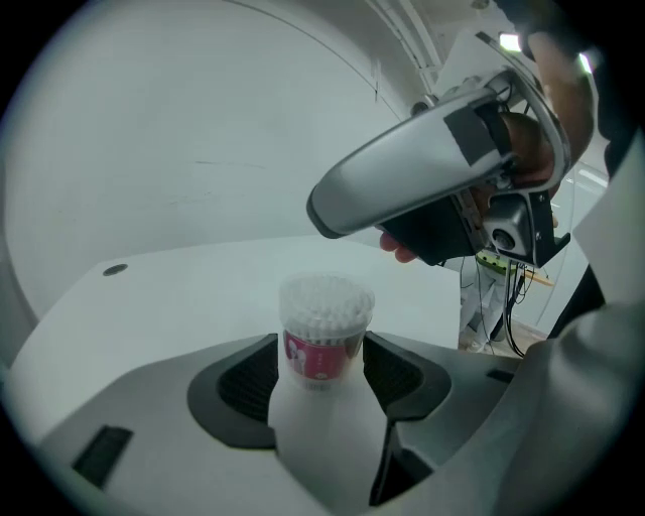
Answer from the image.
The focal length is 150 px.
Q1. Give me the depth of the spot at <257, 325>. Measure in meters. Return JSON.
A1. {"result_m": 0.166}

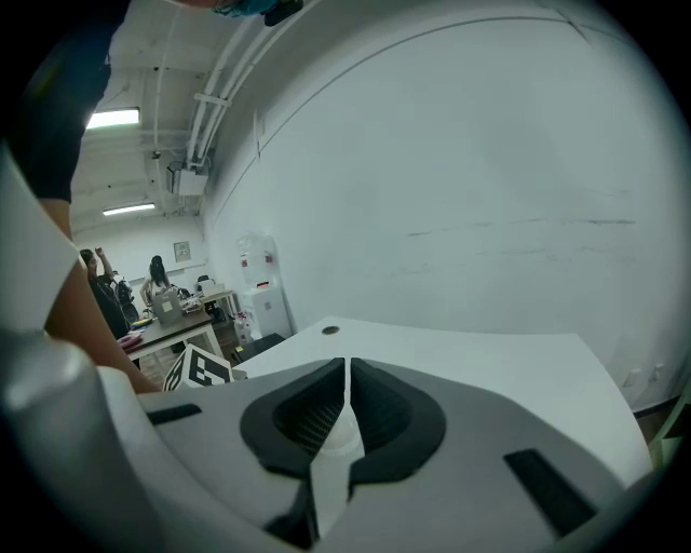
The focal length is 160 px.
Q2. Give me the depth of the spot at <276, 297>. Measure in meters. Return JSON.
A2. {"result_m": 1.326}

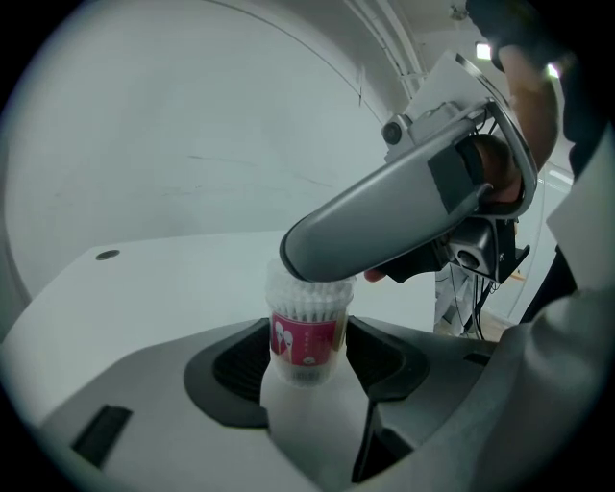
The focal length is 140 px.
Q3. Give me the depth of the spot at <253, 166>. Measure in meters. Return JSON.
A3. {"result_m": 0.656}

